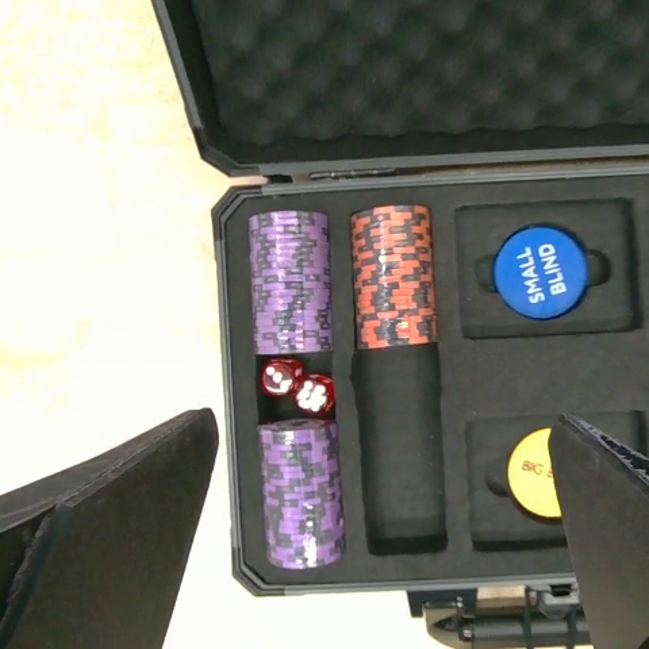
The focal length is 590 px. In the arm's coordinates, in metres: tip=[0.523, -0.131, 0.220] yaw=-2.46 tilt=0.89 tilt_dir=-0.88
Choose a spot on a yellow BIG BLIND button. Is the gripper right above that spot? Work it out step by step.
Yellow BIG BLIND button: pixel (534, 473)
Going straight down, the gripper lands at: (397, 389)
Offset right in the picture ≈ 0.074 m
Offset up in the picture ≈ -0.044 m
Picture right, in the arm's axes = (cos(yaw), sin(yaw)) = (cos(-2.46), sin(-2.46)) = (-0.777, -0.630)
Picture up, in the arm's axes = (-sin(yaw), cos(yaw)) = (0.630, -0.777)
Move = offset right * picture right + offset up * picture up = 0.074 * (-0.777, -0.630) + (-0.044) * (0.630, -0.777) = (-0.085, -0.012) m
New position = tip + move = (0.523, -0.131) + (-0.085, -0.012) = (0.438, -0.143) m
Distance to move = sqrt((-0.085)^2 + (-0.012)^2) = 0.086 m
Lined up (within 0.02 m)? 0.086 >= 0.02, so no
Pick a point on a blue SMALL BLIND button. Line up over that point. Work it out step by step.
Blue SMALL BLIND button: pixel (537, 275)
Going straight down, the gripper lands at: (397, 389)
Offset right in the picture ≈ 0.073 m
Offset up in the picture ≈ 0.060 m
Picture right, in the arm's axes = (cos(yaw), sin(yaw)) = (cos(-2.46), sin(-2.46)) = (-0.777, -0.630)
Picture up, in the arm's axes = (-sin(yaw), cos(yaw)) = (0.630, -0.777)
Move = offset right * picture right + offset up * picture up = 0.073 * (-0.777, -0.630) + 0.060 * (0.630, -0.777) = (-0.019, -0.093) m
New position = tip + move = (0.523, -0.131) + (-0.019, -0.093) = (0.504, -0.224) m
Distance to move = sqrt((-0.019)^2 + (-0.093)^2) = 0.095 m
Lined up already (within 0.02 m)? 0.095 >= 0.02, so no
